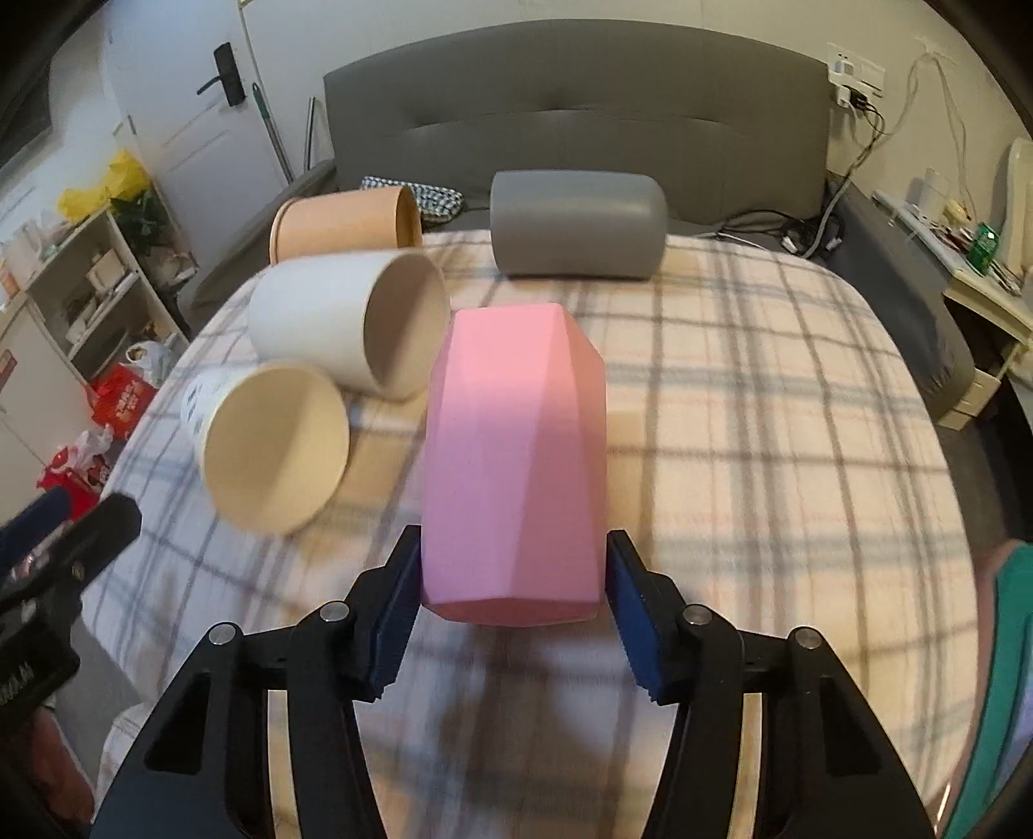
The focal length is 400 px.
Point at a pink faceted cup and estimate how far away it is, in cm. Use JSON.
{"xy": [514, 452], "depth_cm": 10.3}
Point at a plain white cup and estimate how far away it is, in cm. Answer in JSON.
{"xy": [378, 315], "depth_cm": 17.2}
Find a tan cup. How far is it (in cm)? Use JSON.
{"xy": [360, 219], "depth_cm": 20.3}
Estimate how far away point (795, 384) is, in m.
0.175
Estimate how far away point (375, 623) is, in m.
0.072
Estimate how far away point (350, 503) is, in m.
0.164
